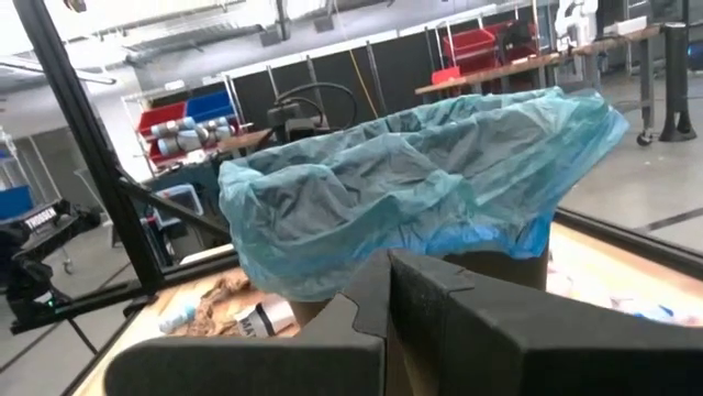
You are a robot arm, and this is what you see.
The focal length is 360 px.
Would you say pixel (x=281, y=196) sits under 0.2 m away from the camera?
Yes
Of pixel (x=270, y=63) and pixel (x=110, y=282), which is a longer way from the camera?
pixel (x=270, y=63)
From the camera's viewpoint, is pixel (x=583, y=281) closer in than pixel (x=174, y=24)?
Yes
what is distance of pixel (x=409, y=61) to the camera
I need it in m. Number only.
4.05
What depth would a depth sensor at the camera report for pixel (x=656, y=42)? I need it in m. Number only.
3.31
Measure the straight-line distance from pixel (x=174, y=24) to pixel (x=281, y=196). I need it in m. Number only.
5.17
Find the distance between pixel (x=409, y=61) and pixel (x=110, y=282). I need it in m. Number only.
3.79
